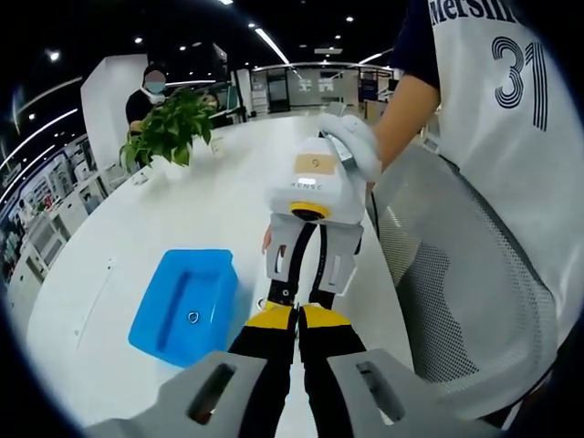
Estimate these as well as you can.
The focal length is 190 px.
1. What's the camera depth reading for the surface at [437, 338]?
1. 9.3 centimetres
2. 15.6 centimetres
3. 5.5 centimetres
2
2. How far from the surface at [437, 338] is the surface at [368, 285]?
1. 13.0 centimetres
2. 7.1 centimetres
1
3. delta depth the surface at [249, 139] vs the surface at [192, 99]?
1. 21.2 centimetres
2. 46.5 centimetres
2
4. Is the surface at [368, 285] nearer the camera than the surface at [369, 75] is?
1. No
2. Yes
2
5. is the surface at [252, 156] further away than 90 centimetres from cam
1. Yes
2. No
2
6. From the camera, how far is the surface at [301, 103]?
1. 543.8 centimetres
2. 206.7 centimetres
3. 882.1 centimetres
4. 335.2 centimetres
1
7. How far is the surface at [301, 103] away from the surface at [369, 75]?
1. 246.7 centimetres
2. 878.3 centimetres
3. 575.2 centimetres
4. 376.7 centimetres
1
